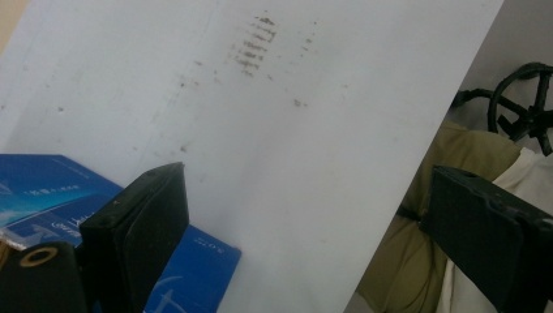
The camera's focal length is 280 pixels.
the surface at column 144, row 269 camera depth (centimetres): 7.1
sensor-to-surface at column 404, row 191 distance (centimetres): 33.5
farther item, the surface at column 128, row 219 vs the surface at column 316, row 114: surface at column 316, row 114
the surface at column 222, row 58 distance to camera (centimetres): 33.5
spatial distance the surface at column 140, row 187 to the surface at column 316, row 114 (centimetres): 27.5
depth difference (the surface at column 372, row 85 farther than the surface at column 140, row 187) (centimetres): 25.5
